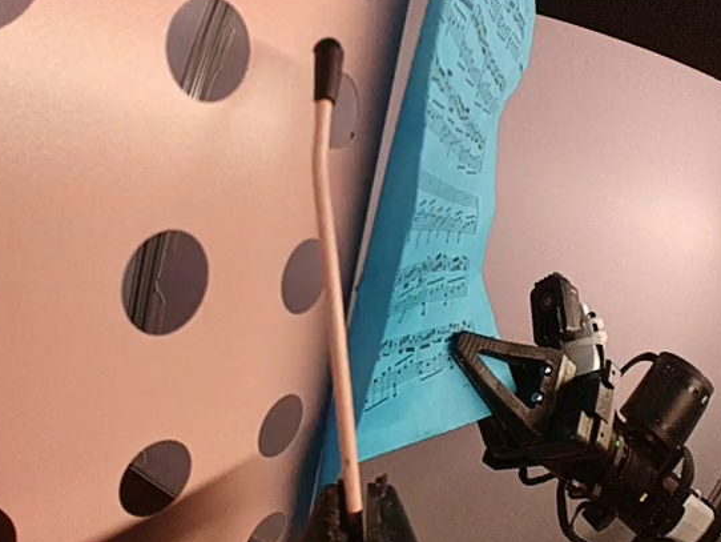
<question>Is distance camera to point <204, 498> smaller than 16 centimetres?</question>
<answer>Yes.</answer>
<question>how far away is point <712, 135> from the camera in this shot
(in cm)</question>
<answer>Roughly 45.9 centimetres.</answer>
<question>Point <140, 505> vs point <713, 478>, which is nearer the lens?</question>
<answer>Point <140, 505>.</answer>
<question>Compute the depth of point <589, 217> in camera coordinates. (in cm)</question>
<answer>Roughly 52.8 centimetres.</answer>
